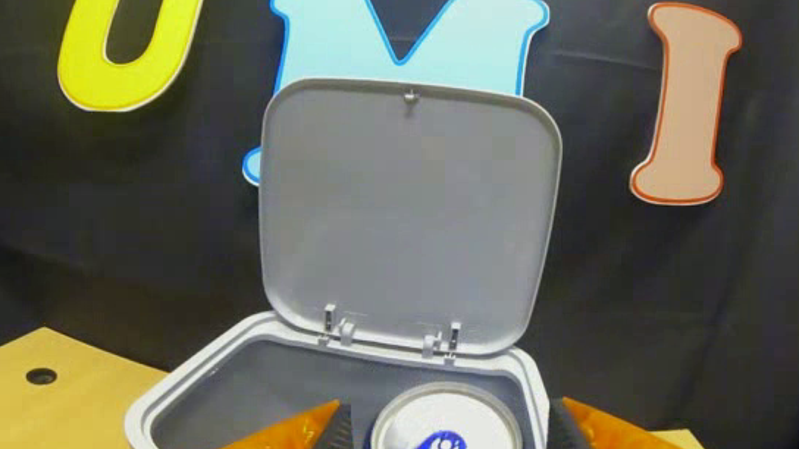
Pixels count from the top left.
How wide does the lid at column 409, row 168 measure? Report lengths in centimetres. Approx. 19.2 cm.
